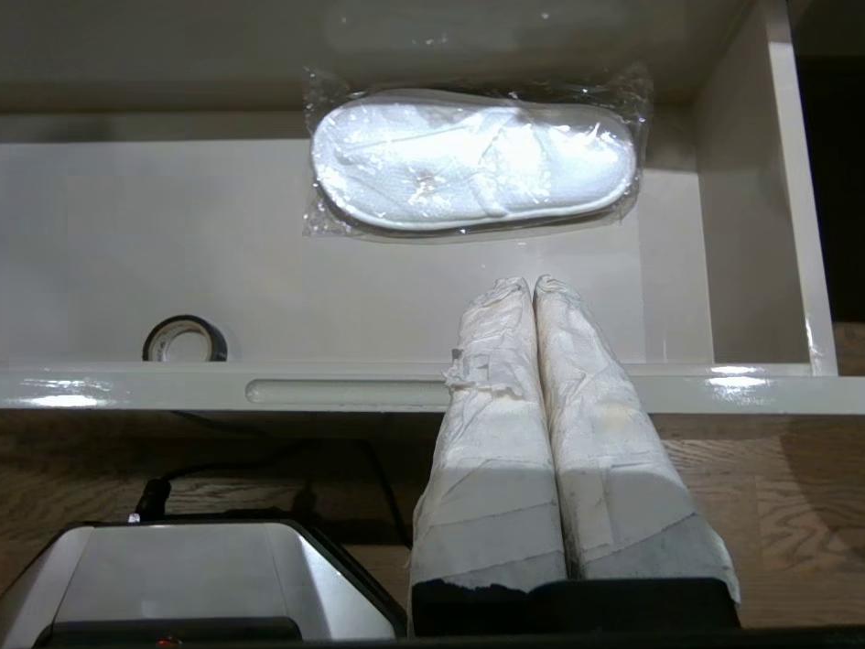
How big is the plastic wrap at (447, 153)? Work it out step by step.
True size ≈ 28.4 cm
Edge pixels: (312, 156), (644, 149)
Size in pixels = √((644 - 312)² + (156 - 149)²) = 332 px
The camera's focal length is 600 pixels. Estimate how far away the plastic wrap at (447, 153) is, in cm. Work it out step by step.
Distance = focal length · true size / size in pixels = 600 · 28.4 / 332 = 51.3 cm
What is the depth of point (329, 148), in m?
0.505
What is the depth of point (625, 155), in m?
0.500
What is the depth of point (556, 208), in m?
0.503
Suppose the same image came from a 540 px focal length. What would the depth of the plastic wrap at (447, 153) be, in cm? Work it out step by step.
Distance = focal length · true size / size in pixels = 540 · 28.4 / 332 = 46.2 cm
